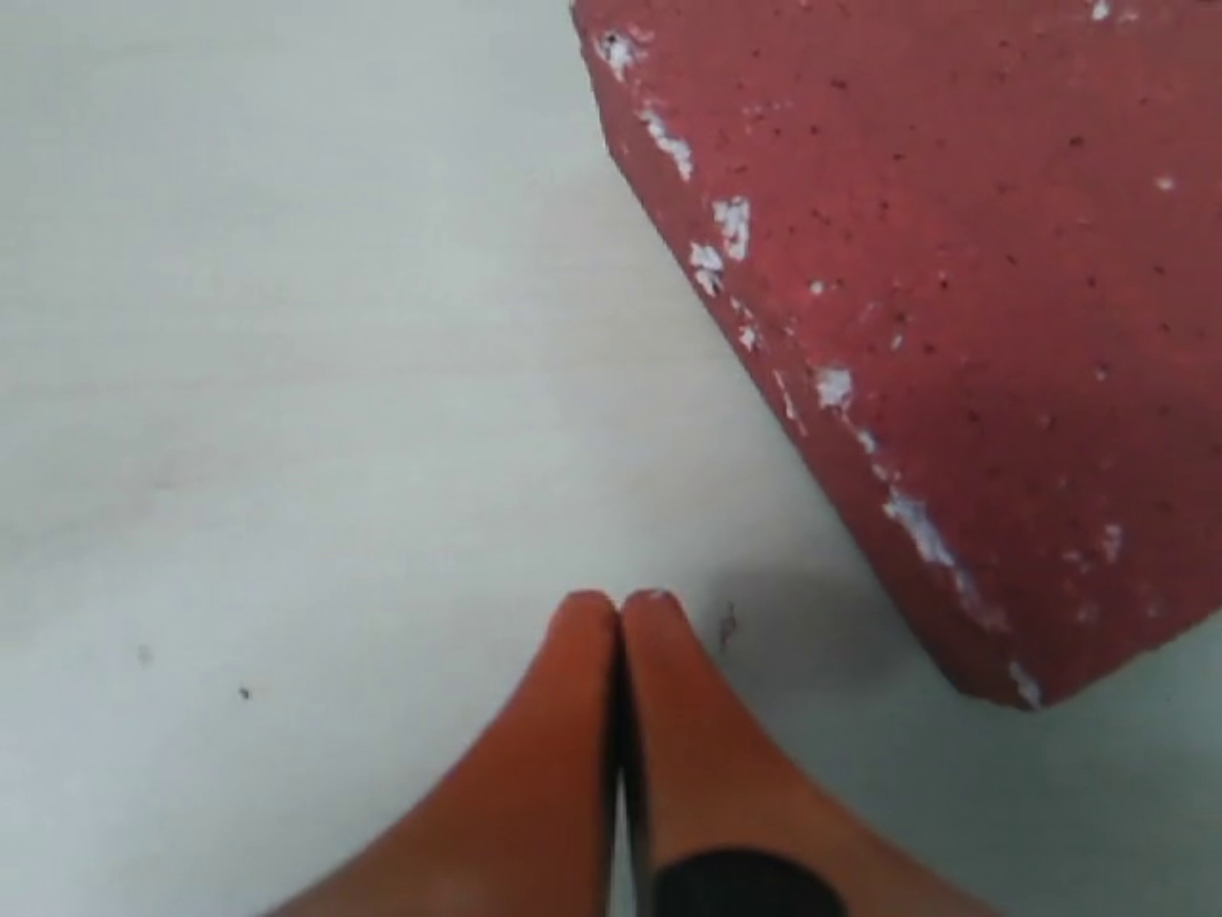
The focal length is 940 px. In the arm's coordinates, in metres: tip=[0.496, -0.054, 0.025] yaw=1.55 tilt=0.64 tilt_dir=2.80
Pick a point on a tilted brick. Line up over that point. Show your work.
Tilted brick: pixel (955, 287)
Where the gripper would land: (557, 663)
Offset right in the picture ~ 0.040 m
Offset up in the picture ~ 0.048 m
Picture right, in the arm's axes = (cos(yaw), sin(yaw)) = (cos(1.55), sin(1.55)) = (0.021, 1.000)
Picture up, in the arm's axes = (-sin(yaw), cos(yaw)) = (-1.000, 0.021)
Move = offset right * picture right + offset up * picture up = 0.040 * (0.021, 1.000) + 0.048 * (-1.000, 0.021) = (-0.047, 0.041) m
Goal = tip + move = (0.496, -0.054) + (-0.047, 0.041) = (0.449, -0.013) m
Distance to move = sqrt((-0.047)**2 + 0.041**2) = 0.062 m
Lined up to begin with (within 0.02 m)? 0.062 >= 0.02, so no
